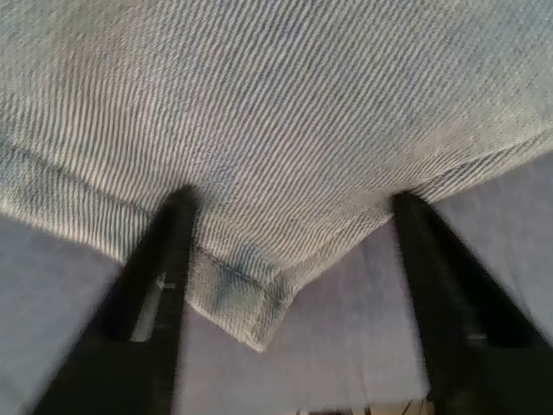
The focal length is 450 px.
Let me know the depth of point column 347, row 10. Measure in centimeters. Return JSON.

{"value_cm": 8.8}

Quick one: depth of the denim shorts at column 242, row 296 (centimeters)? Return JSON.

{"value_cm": 13.3}

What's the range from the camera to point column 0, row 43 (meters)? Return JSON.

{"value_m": 0.092}

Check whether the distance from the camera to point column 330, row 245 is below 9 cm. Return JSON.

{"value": false}

